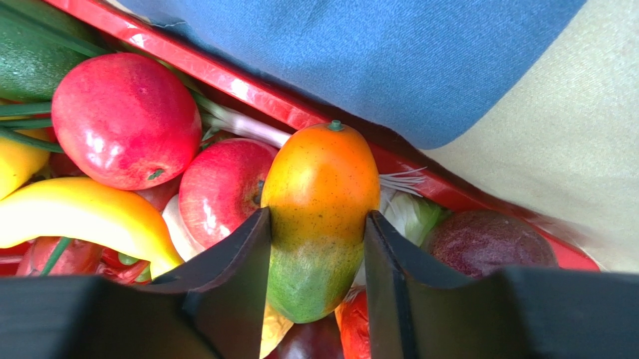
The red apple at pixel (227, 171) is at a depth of 18.3 centimetres.
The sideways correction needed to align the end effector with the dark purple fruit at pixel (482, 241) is 8.2 centimetres right.
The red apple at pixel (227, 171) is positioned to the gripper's left.
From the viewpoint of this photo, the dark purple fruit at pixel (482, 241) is 15.6 centimetres away.
